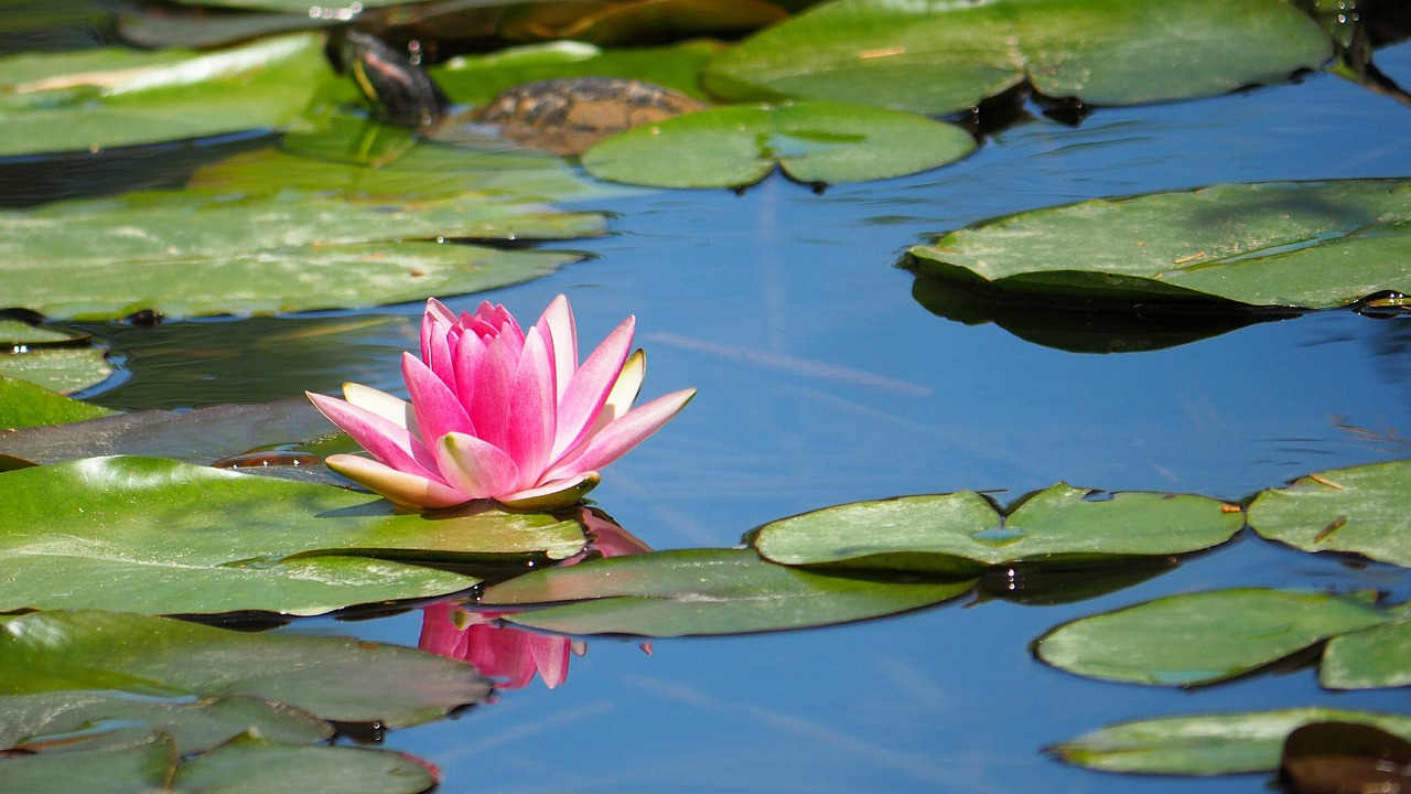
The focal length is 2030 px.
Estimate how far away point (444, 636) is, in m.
0.540
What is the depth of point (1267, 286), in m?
0.682
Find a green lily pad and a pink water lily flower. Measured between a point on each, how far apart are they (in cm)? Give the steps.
Green lily pad: pixel (701, 597), depth ≈ 53.6 cm
Pink water lily flower: pixel (498, 411), depth ≈ 58.8 cm
Difference in the image plane ≈ 7.6 cm
Depth difference = 58.8 - 53.6 = 5.2 cm
Total distance = √(difference in the image plane² + depth difference²) = √(7.6² + 5.2²) = 9.2 cm
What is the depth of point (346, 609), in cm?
55.6
